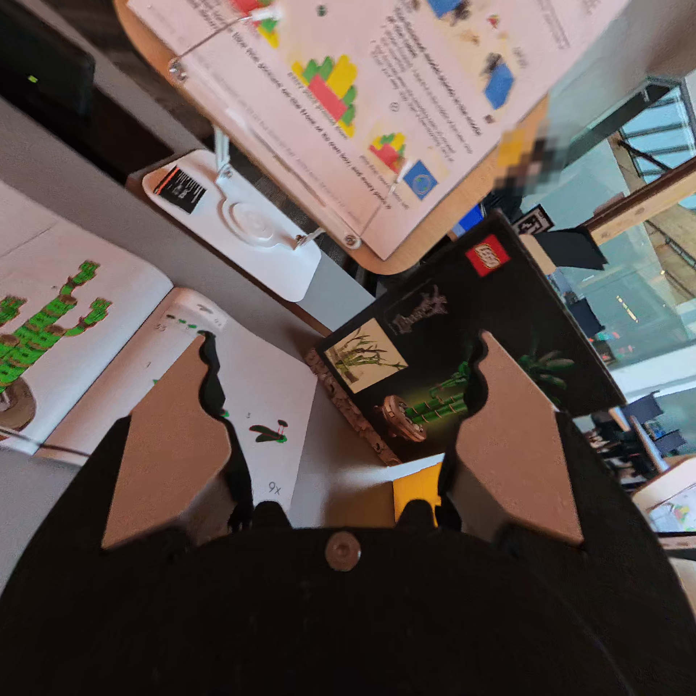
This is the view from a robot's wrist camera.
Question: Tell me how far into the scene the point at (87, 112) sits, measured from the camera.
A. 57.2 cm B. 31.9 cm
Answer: B

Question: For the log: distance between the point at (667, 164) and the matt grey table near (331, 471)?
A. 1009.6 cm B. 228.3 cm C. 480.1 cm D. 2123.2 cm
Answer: C

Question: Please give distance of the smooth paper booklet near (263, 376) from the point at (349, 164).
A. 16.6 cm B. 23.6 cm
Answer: B

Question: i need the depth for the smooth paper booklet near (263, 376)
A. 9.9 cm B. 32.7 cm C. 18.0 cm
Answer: B

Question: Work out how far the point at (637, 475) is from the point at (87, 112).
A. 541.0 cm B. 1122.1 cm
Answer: A

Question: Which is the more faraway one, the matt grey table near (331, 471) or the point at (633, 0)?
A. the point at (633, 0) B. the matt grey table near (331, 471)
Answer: A

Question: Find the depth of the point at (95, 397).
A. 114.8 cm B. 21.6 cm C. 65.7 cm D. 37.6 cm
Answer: B

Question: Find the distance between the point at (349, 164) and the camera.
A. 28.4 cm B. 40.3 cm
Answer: A

